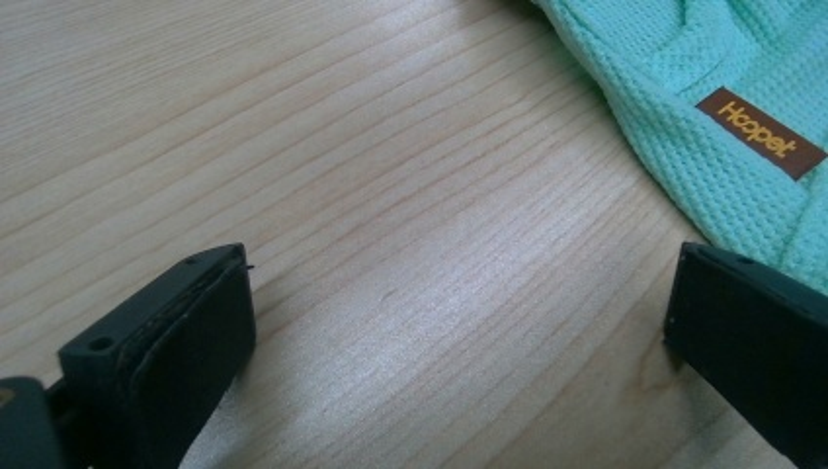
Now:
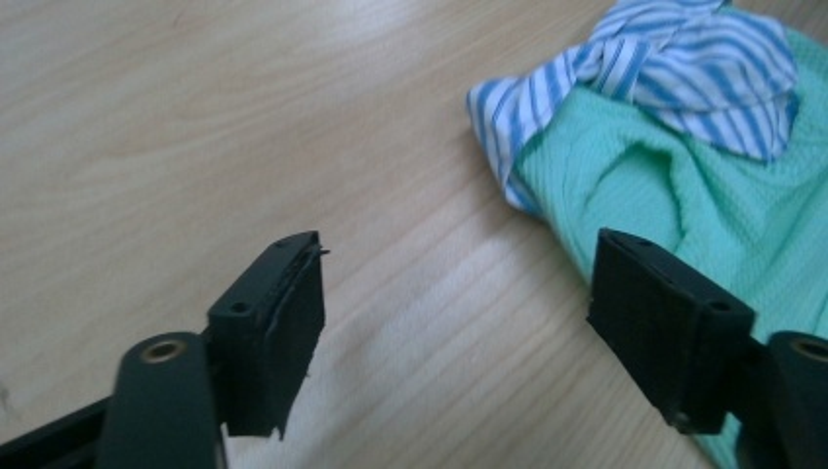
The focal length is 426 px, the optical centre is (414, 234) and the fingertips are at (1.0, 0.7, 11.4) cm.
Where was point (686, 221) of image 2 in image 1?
[689, 12]
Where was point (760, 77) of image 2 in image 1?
out of view
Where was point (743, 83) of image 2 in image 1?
out of view
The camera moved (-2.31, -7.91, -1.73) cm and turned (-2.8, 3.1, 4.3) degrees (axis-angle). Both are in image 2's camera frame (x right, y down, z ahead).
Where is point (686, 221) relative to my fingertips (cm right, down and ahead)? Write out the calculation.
Match in image 1: (689, 12)
Lens distortion: small
With the camera's turn undone = (689, 12) rotated by (2.8, -3.1, -4.3) degrees = (647, -27)
Disparity in y = -27 - 221 = -248 px
Pixels from centre = -27 - 234 = -261 px
Depth = (focal length * move down - pixels from centre * move ahead) / disparity = (426 * (-7.91) - (-261) * (-1.73)) / (-248) = (-3369.66 - 451.53) / (-248) = -3821.19 / (-248) = 15.4 cm
Right of the camera = (x - centre x) * depth / focal length = (686 - 414) * 15.4 / 426 = 9.8 cm
Down from the camera = (y - centre y) * depth / focal length = (221 - 234) * 15.4 / 426 = -0.5 cm
From the fingertips = (right, down, depth) - fingertips = (9.8, -0.5, 15.4) - (1.0, 0.7, 11.4) = (8.8, -1.2, 4.0) cm
Would the fingertips close on that exact spot? no
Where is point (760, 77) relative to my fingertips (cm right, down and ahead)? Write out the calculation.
Match in image 1: out of view, so can't triangulate
Estimated depth ~ 15.7 cm
Right of the camera ~ 12.9 cm
Down from the camera ~ -5.9 cm
From the fingertips = (right, down, depth) - fingertips = (12.9, -5.9, 15.7) - (1.0, 0.7, 11.4) = (11.9, -6.6, 4.3) cm
Would the fingertips close on that exact spot? no
